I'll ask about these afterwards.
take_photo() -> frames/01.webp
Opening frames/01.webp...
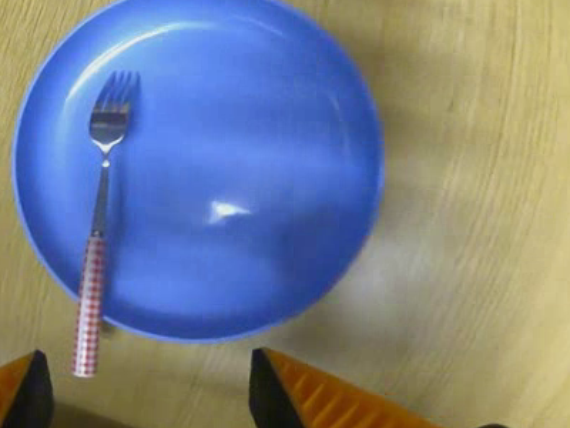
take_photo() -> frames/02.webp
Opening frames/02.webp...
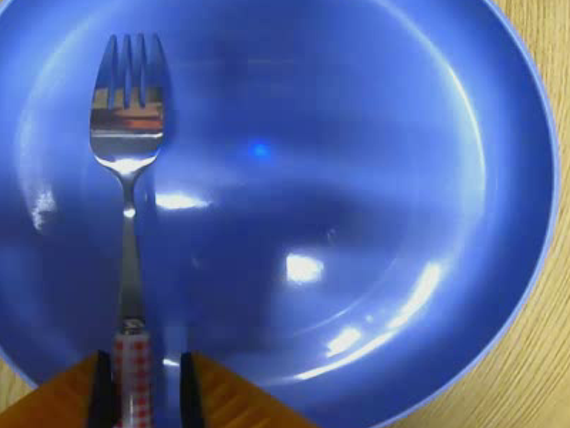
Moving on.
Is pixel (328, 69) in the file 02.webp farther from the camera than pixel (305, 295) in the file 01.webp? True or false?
False
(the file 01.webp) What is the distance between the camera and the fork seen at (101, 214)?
About 239 mm
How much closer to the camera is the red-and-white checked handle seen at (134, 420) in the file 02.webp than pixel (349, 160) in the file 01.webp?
121 mm
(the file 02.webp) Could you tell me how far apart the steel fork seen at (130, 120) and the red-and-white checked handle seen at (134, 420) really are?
About 108 mm
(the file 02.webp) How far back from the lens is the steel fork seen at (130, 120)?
About 137 mm
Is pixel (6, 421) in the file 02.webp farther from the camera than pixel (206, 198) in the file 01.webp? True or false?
False
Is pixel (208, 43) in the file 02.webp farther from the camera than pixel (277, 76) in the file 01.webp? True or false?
False
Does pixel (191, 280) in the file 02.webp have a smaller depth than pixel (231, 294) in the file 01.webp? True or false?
True
